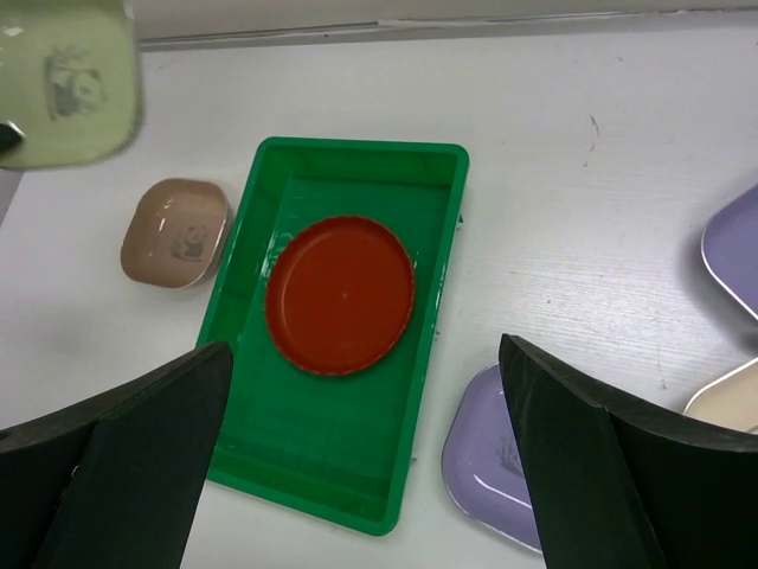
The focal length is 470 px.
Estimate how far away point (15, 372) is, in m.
0.622
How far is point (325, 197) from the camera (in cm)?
56.2
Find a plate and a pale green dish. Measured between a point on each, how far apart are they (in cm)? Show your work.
Plate: pixel (340, 285), depth ≈ 51.6 cm
Pale green dish: pixel (69, 68), depth ≈ 37.2 cm
Gap in the image plane ≈ 26.9 cm
Depth gap = 51.6 − 37.2 = 14.4 cm
Straight-line distance = √(gap in the image plane² + depth gap²) = √(26.9² + 14.4²) = 30.5 cm
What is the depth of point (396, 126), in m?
0.567
